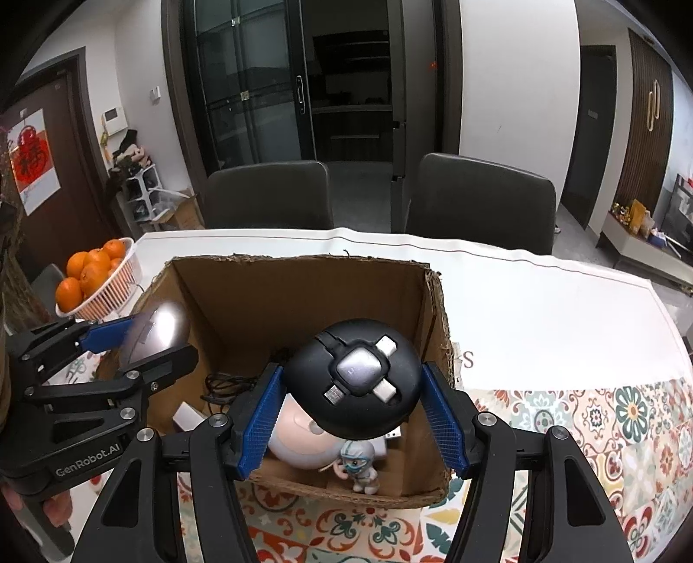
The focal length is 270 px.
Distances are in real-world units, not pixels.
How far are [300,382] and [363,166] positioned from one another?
3.208 m

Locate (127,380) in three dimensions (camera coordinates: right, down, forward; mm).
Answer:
(-97, 36, 82)

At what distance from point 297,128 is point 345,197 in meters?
1.118

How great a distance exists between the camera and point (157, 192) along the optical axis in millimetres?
1325

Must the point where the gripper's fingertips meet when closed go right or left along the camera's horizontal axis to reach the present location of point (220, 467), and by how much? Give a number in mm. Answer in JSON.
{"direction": "left", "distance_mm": 35}

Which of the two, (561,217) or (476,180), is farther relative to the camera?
(561,217)

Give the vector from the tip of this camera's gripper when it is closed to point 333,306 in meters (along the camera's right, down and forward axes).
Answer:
(-0.015, -0.030, 0.088)

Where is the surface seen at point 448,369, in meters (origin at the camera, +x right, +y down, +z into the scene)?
(0.047, 0.034, 0.120)

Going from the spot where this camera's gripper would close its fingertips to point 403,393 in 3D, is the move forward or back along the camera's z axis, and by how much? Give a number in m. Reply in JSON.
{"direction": "back", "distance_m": 0.034}

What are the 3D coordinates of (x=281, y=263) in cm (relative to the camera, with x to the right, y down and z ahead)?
(-5.1, -2.6, 19.3)

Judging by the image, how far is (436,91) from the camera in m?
0.960

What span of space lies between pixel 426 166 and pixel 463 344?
452mm

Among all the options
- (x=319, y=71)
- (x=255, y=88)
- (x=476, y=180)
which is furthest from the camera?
(x=319, y=71)

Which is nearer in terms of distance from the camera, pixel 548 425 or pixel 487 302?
pixel 548 425

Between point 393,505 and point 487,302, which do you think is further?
point 487,302

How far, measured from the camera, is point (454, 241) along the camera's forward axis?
451 mm

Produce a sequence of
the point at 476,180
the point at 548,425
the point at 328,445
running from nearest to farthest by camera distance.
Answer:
the point at 328,445 → the point at 548,425 → the point at 476,180

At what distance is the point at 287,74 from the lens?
0.947 meters

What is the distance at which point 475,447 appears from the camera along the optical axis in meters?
0.065

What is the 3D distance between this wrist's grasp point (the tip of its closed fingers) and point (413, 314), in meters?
0.096

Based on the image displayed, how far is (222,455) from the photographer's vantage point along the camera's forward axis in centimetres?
6.1

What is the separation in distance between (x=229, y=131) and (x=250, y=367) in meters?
1.521

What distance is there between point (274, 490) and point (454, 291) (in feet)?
1.111

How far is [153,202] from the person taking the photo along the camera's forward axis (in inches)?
52.96

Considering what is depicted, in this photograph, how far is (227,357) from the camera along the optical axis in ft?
0.971

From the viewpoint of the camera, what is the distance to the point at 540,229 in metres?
0.515

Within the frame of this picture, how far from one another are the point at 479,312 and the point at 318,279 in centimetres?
24.5
